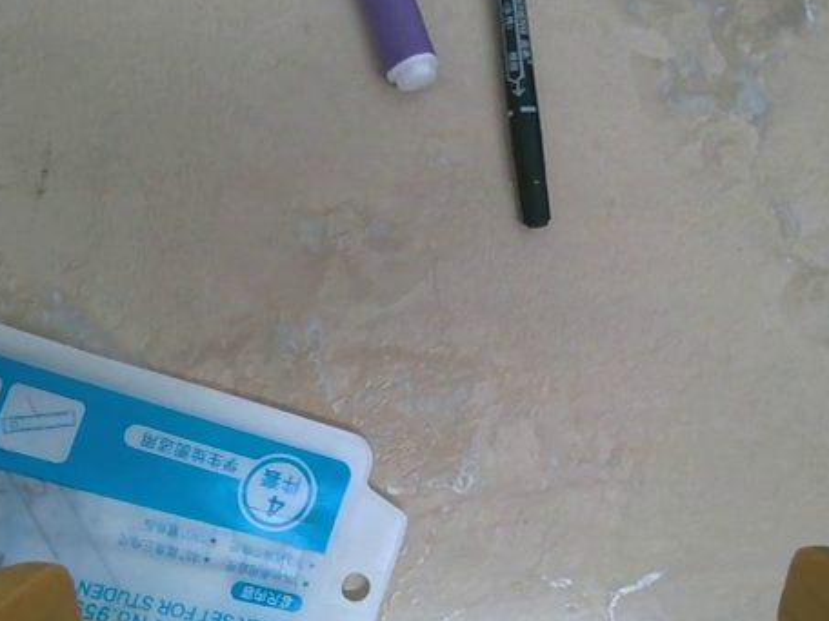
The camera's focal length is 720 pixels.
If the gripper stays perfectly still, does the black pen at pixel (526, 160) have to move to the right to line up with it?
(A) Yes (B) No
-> (B) No
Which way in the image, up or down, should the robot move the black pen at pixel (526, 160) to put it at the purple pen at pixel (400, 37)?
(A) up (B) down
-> (A) up
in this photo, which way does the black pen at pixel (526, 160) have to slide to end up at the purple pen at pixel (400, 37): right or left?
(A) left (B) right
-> (A) left
